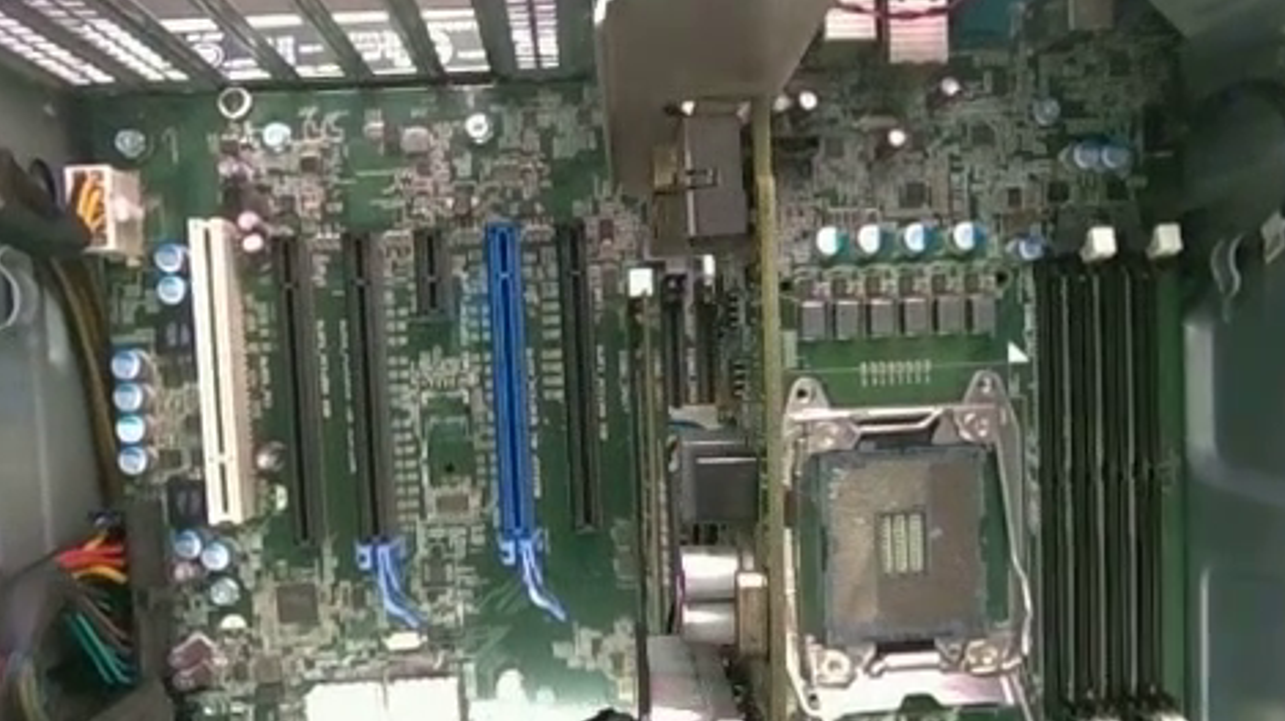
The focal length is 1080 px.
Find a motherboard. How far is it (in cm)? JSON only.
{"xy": [387, 412], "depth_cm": 31.7}
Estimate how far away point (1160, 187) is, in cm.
32.7
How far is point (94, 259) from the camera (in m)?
0.304
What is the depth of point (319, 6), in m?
0.250
